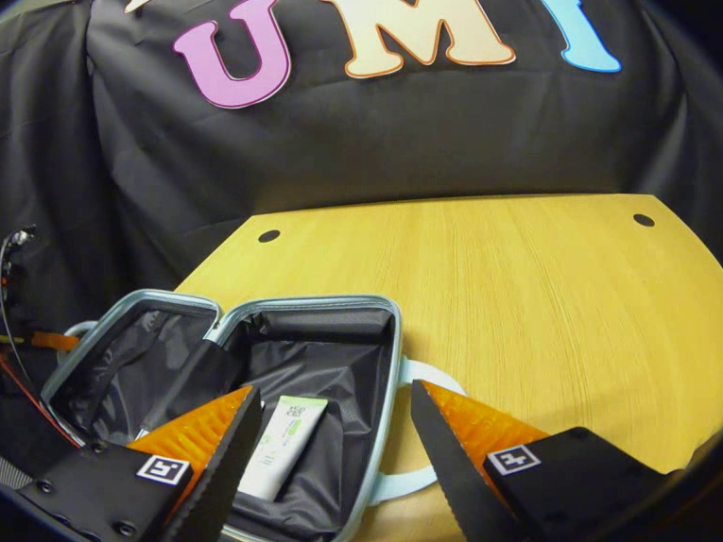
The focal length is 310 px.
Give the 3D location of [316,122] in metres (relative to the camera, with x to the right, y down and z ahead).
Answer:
(-0.093, -0.367, 0.579)

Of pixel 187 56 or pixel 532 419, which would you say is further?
pixel 187 56

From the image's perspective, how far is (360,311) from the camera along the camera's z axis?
0.362 m

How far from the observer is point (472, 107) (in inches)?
20.50

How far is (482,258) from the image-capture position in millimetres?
478

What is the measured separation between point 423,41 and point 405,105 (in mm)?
177

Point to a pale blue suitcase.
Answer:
(331, 532)

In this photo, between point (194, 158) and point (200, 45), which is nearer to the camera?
point (200, 45)

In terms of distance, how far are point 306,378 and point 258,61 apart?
693mm

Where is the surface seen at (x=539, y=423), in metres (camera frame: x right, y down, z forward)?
(0.190, 0.181, 0.237)

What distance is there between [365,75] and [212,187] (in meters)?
0.501

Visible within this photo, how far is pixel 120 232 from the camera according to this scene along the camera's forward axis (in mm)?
739

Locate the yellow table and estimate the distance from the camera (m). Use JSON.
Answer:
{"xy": [539, 310], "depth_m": 0.362}

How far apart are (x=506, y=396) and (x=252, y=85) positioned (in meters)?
0.768

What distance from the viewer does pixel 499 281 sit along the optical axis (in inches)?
16.69

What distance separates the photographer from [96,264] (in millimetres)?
656

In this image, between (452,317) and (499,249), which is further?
(499,249)

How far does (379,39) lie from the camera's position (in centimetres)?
43.9

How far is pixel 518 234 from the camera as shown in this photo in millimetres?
511
